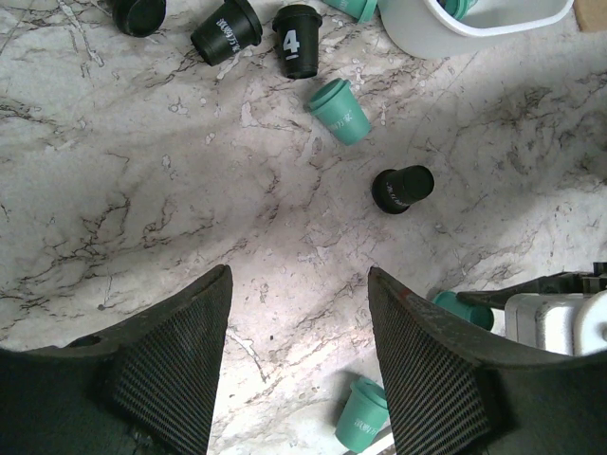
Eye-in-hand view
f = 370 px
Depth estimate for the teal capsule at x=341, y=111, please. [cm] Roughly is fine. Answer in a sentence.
The z-distance from the camera to the teal capsule at x=341, y=111 is 26 cm.
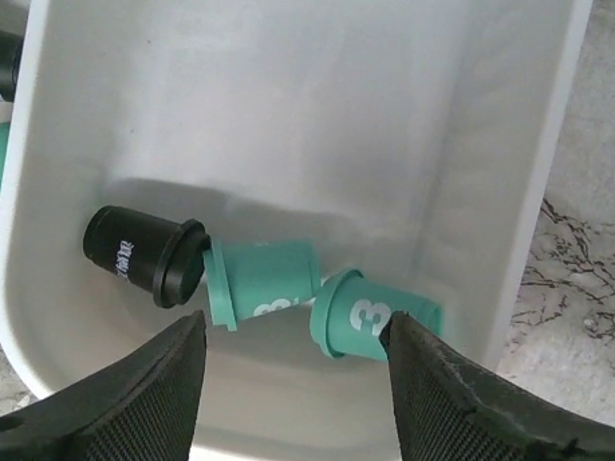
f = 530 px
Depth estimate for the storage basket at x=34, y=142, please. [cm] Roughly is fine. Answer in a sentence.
The z-distance from the camera to the storage basket at x=34, y=142 is 17 cm.
